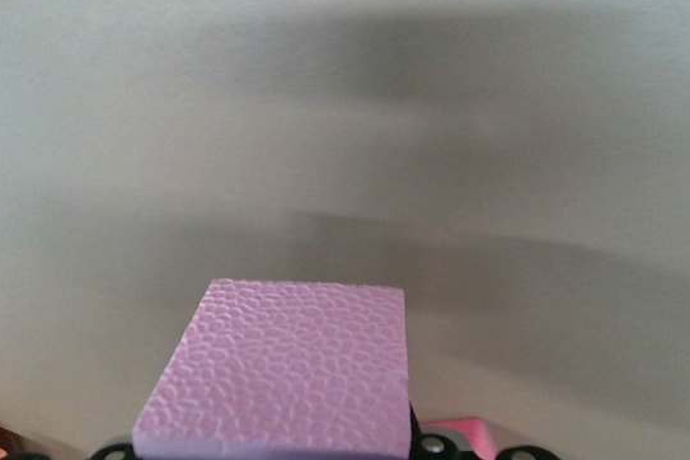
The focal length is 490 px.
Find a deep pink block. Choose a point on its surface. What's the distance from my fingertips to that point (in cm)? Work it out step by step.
Where the fingertips would meet: at (297, 398), depth ~ 16.4 cm
Deep pink block: at (273, 419), depth ~ 10.8 cm
Forward = object depth - fingertip depth = 10.8 - 16.4 = -5.6 cm
Right of the fingertips ~ -0.1 cm
Down from the fingertips ~ -1.6 cm
Straight-line distance = sqrt(forward**2 + right**2 + down**2) = sqrt((-5.6)**2 + (-0.1)**2 + (-1.6)**2) = 5.8 cm
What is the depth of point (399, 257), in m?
0.225
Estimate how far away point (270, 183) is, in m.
0.239
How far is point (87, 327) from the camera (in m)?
0.342
